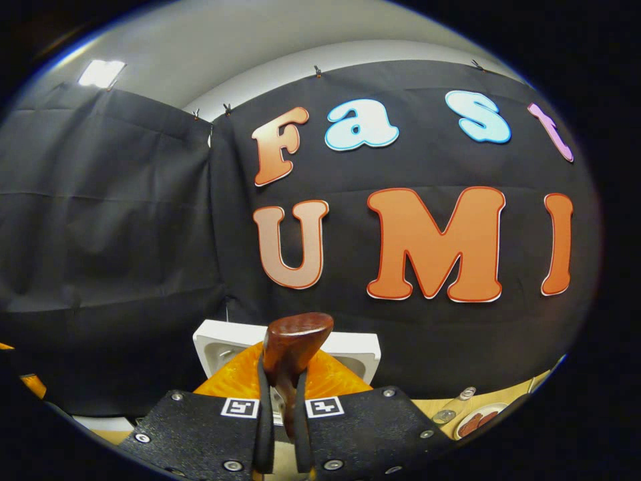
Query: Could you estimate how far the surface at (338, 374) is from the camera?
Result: About 93 mm
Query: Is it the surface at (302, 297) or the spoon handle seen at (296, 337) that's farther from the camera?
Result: The surface at (302, 297)
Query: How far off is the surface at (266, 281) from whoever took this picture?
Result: About 808 mm
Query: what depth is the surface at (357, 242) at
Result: About 595 mm
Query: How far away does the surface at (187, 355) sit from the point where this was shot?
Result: About 780 mm
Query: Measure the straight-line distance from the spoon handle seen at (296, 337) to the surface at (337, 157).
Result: About 644 mm
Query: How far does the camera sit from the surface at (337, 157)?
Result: About 627 mm
